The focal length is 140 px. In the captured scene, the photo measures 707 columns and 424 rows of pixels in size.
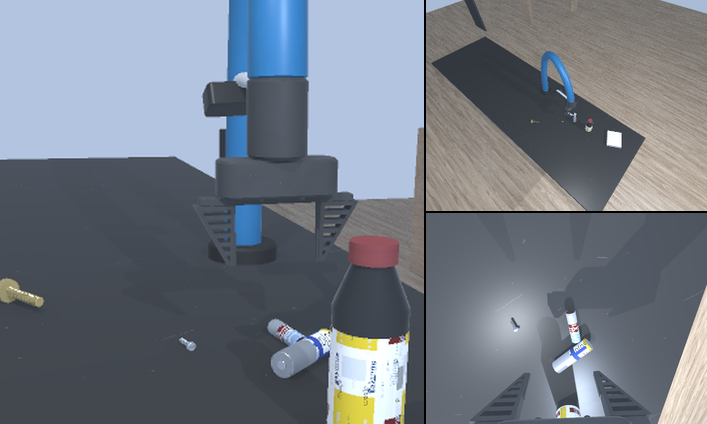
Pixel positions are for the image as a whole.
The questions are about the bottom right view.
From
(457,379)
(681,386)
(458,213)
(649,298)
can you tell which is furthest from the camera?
(681,386)

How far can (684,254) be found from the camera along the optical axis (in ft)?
0.609

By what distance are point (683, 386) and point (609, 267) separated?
166.2 centimetres

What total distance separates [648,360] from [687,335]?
0.077m

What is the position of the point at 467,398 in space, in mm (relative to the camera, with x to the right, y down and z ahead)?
(-191, 154, 271)

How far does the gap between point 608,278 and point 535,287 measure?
0.101 m

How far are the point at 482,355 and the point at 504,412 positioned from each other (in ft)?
0.498

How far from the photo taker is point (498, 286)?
0.190 m

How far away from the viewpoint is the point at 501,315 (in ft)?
0.677

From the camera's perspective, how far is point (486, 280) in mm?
186

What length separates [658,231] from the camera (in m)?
0.174

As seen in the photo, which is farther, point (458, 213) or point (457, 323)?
point (457, 323)

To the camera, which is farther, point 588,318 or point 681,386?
point 681,386

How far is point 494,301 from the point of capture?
198mm

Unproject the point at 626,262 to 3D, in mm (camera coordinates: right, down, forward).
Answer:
(79, -74, 186)

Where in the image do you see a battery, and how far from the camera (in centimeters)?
[572,355], 21.9 centimeters

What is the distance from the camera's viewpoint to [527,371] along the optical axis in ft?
0.825

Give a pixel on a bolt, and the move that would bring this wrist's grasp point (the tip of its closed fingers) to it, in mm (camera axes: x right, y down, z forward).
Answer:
[514, 326], offset (-73, -49, 54)

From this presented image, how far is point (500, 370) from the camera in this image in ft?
0.811
